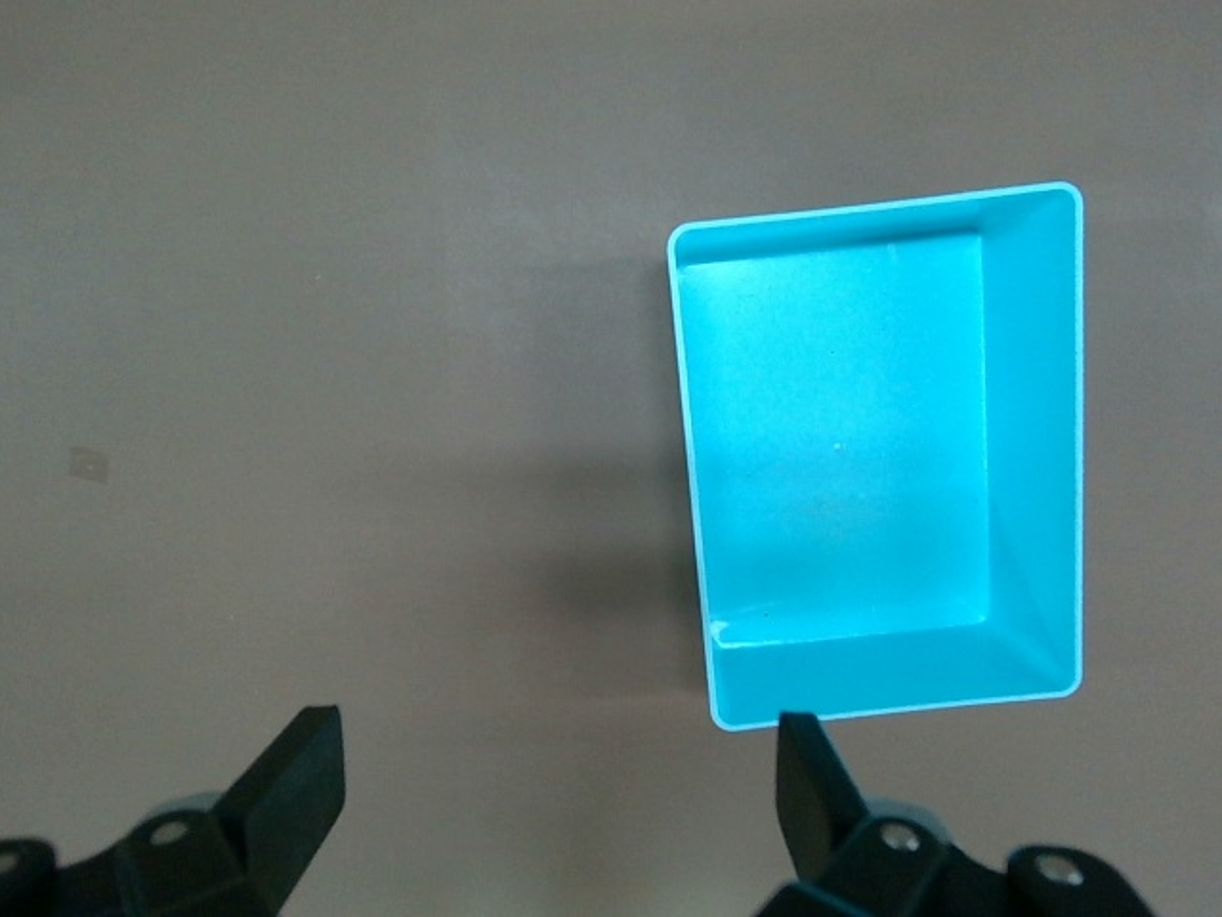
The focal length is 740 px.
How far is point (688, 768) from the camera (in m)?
0.59
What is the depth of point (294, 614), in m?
0.57
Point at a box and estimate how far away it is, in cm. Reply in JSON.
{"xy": [841, 459], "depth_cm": 54.8}
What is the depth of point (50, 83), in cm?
50.9
